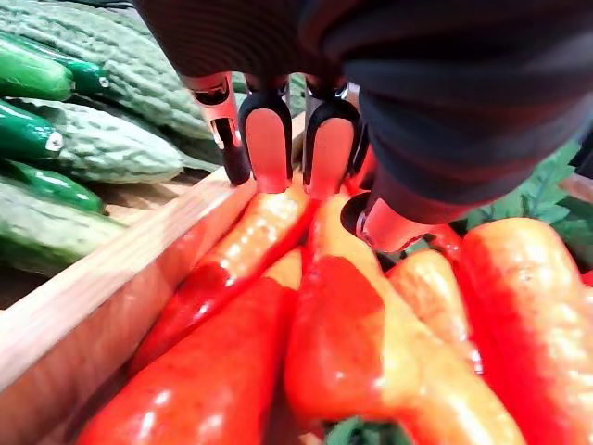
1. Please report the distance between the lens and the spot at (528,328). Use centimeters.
The camera is 11.7 cm from the spot at (528,328).
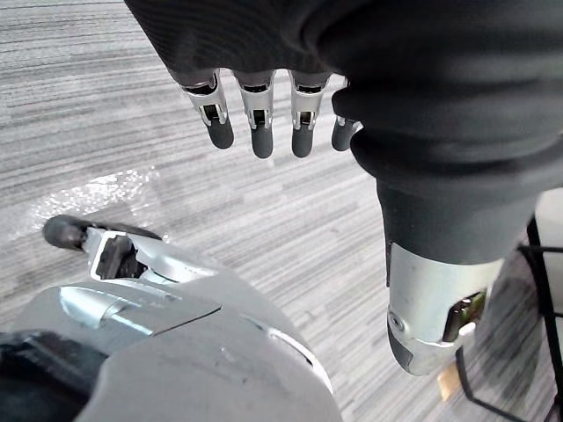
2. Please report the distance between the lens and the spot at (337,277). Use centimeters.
The camera is 74.9 cm from the spot at (337,277).
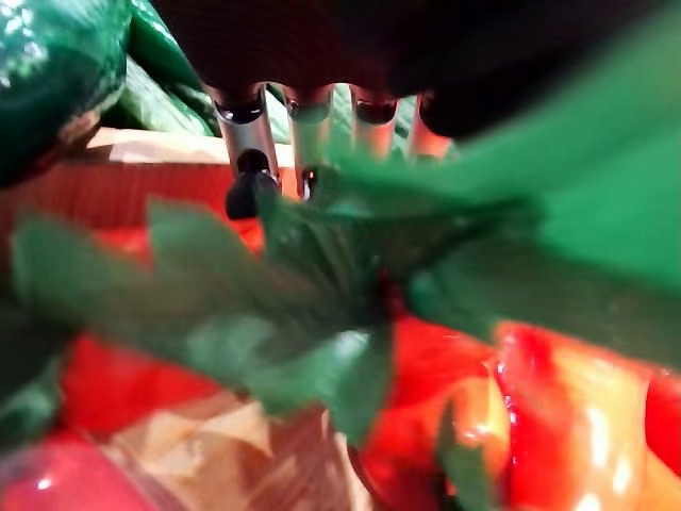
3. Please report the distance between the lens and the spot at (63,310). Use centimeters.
The camera is 10.8 cm from the spot at (63,310).
